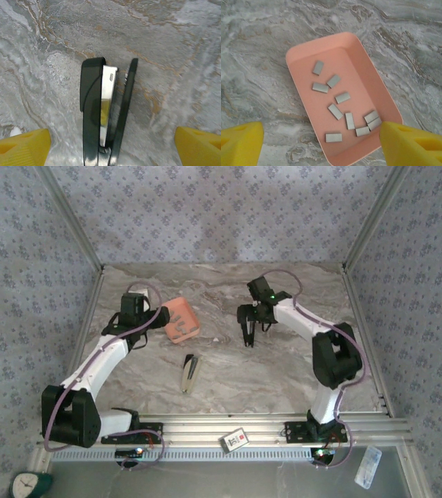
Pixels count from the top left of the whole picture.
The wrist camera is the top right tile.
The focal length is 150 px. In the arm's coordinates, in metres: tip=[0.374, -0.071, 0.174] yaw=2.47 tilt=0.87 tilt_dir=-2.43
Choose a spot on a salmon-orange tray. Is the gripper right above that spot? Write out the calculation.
Salmon-orange tray: at (302, 57)
Where the gripper would land: (299, 135)
Offset right in the image ~ -0.004 m
Offset up in the image ~ 0.127 m
Image right, in the arm's axes = (cos(yaw), sin(yaw)) = (cos(2.47), sin(2.47)) = (-0.783, 0.622)
Image up, in the arm's axes = (-sin(yaw), cos(yaw)) = (-0.622, -0.783)
Move = offset right * image right + offset up * image up = -0.004 * (-0.783, 0.622) + 0.127 * (-0.622, -0.783) = (-0.076, -0.102) m
Target = tip + move = (0.374, -0.071) + (-0.076, -0.102) = (0.298, -0.173) m
Distance to move = sqrt((-0.076)**2 + (-0.102)**2) = 0.127 m
Lined up (within 0.02 m)? 0.127 >= 0.02, so no
